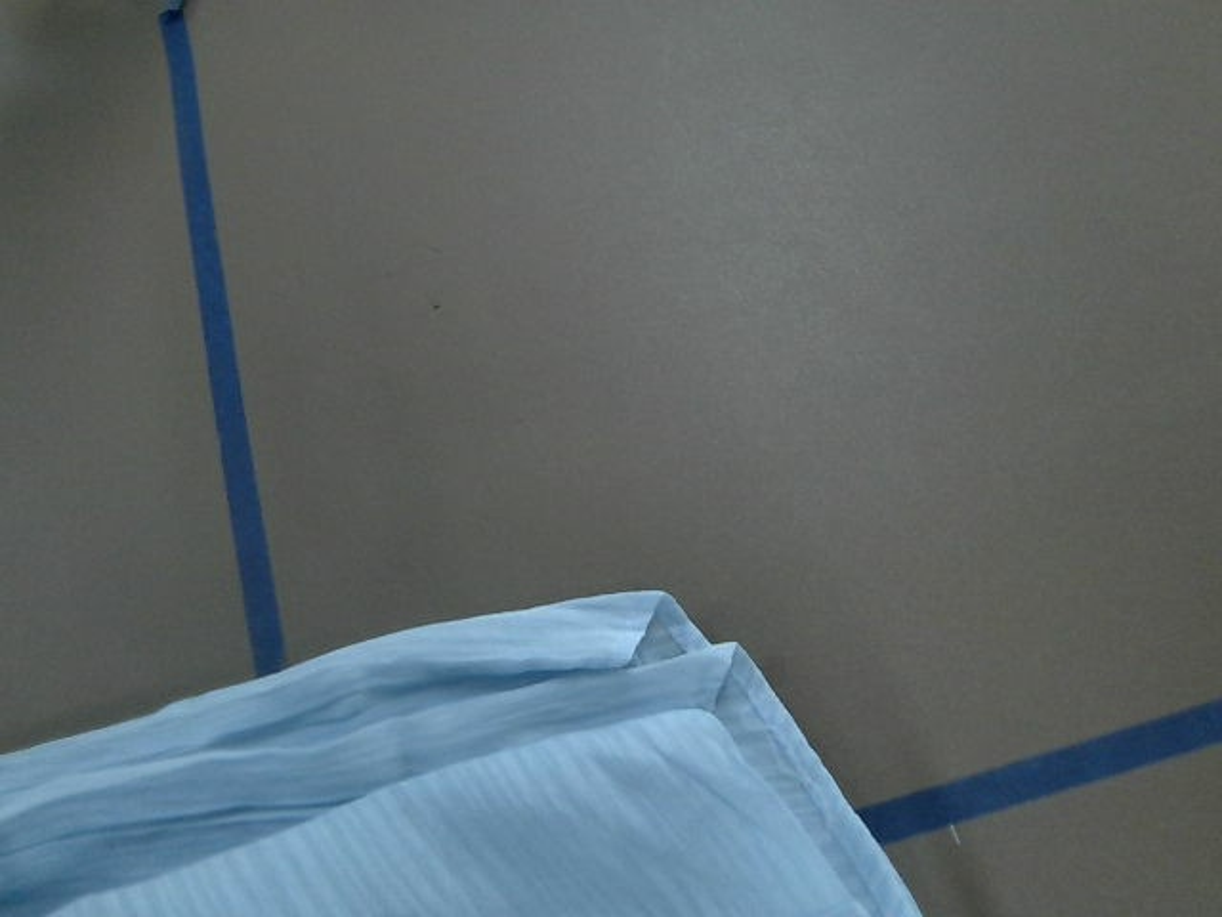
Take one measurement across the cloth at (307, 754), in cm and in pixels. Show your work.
Actual span ≈ 22.7 cm
Edge pixels: (16, 754), (812, 754)
Span in pixels = 812 − 16 = 796 px
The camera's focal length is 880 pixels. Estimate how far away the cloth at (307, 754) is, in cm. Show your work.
Distance from the camera = focal length × actual span ÷ span in pixels = 880 × 22.7 ÷ 796 = 25.1 cm
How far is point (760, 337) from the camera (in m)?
0.273
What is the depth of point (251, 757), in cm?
24.4
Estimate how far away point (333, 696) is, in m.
0.250
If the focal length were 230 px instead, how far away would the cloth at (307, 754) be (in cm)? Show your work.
Distance from the camera = focal length × actual span ÷ span in pixels = 230 × 22.7 ÷ 796 = 6.6 cm
